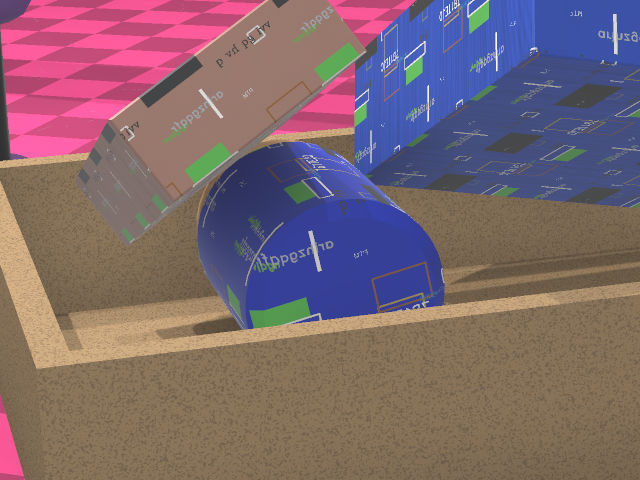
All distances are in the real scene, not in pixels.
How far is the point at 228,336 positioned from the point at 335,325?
1.44 inches

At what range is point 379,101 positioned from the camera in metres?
0.81

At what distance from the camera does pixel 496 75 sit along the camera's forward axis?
0.68 metres

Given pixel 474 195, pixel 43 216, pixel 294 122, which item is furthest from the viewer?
pixel 294 122

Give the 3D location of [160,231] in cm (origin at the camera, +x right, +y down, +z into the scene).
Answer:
(-7.4, -0.4, 85.0)

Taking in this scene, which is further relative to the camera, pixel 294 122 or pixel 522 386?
pixel 294 122

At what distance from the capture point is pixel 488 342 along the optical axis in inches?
24.85

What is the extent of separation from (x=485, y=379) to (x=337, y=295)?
4.27 inches

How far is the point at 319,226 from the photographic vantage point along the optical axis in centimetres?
71.7

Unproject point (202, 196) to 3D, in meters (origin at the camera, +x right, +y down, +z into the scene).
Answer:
(-0.053, -0.019, 0.824)

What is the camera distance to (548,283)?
87.1 cm

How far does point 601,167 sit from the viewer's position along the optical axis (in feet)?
2.64

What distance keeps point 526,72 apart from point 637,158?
13.4 centimetres

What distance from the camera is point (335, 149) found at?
2.827ft

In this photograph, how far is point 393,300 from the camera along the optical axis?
73.5 cm

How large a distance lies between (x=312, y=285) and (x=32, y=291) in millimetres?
118

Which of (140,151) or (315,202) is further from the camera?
(315,202)

